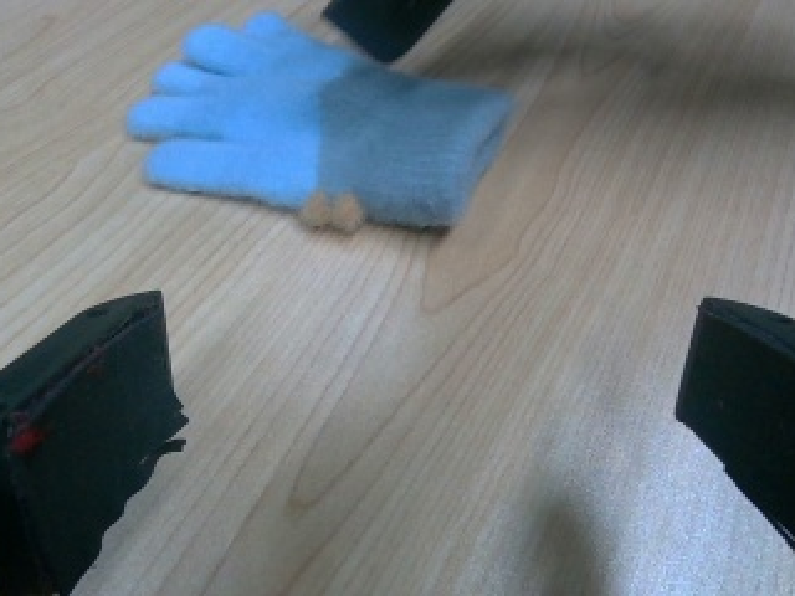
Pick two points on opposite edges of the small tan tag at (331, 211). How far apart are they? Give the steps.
Real size ≈ 1.9 cm
Opposite edges: (302, 210), (363, 214)
Size in the image = √((363 - 302)² + (214 - 210)²) = 61 px
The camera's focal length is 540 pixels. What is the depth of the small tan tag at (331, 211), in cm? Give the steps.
Distance = focal length × real size / size in the image = 540 × 1.9 / 61 = 16.8 cm
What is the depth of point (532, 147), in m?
0.18
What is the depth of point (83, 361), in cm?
6.7
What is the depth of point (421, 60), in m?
0.21
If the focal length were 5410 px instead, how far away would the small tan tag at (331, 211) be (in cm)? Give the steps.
Distance = focal length × real size / size in the image = 5410 × 1.9 / 61 = 168.5 cm
